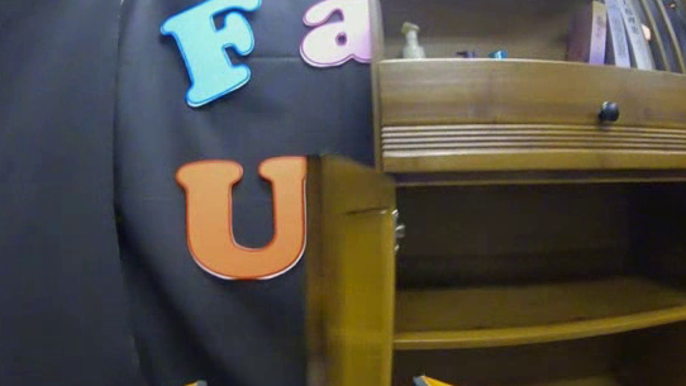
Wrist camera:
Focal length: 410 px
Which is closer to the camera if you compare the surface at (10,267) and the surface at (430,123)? the surface at (430,123)
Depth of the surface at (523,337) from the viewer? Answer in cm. roughly 40.7 centimeters
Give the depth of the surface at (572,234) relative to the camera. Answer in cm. roughly 70.3 centimeters
